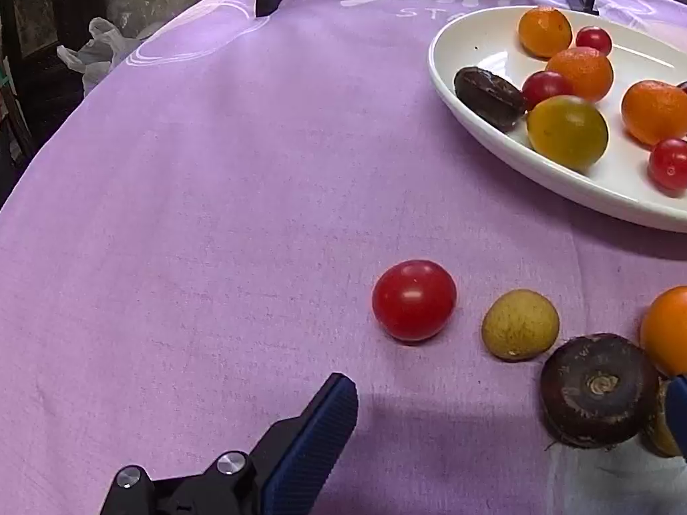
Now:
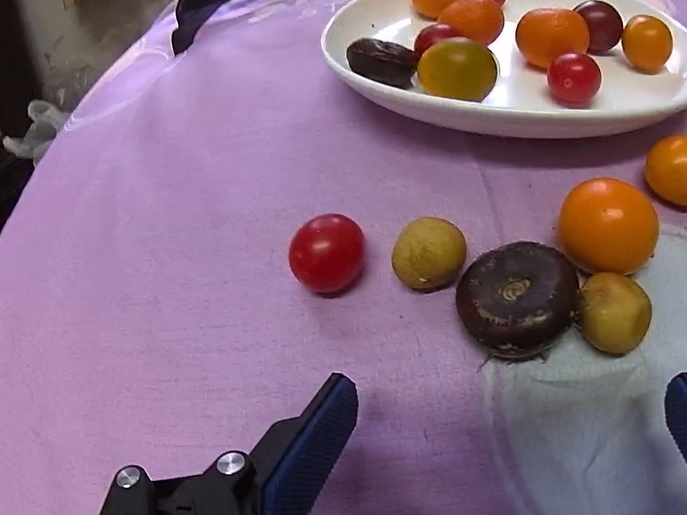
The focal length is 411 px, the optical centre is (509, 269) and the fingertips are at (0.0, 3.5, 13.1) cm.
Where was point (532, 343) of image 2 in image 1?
[610, 439]
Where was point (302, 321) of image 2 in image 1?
[374, 363]
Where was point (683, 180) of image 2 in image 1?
out of view
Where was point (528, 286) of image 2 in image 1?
[615, 384]
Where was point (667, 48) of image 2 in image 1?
out of view
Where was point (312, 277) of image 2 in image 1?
[397, 324]
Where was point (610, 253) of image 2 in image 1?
out of view
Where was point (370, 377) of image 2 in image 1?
[440, 437]
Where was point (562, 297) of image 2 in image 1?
[645, 401]
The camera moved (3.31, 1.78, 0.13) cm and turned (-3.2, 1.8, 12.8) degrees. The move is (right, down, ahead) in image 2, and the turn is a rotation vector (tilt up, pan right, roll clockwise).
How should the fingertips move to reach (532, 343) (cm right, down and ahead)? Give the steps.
Same point in image 1: (610, 439)
Lens distortion: too large to triangulate
Depth ≈ 12.8 cm
Right of the camera = (x - centre x) * depth / focal length = (532 - 509) * 12.8 / 411 = 0.7 cm
Down from the camera = (y - centre y) * depth / focal length = (343 - 269) * 12.8 / 411 = 2.3 cm
From the fingertips = (right, down, depth) - fingertips = (0.7, 2.3, 12.8) - (0.0, 3.5, 13.1) = (0.7, -1.2, -0.3) cm
Between the fingers? maybe
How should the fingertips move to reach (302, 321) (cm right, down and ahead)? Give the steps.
Same point in image 1: (374, 363)
Lens distortion: too large to triangulate
Depth ≈ 14.1 cm
Right of the camera ≈ -7.8 cm
Down from the camera ≈ 2.0 cm
From the fingertips = (right, down, depth) - fingertips = (-7.8, 2.0, 14.1) - (0.0, 3.5, 13.1) = (-7.8, -1.5, 1.0) cm
Between the fingers? no
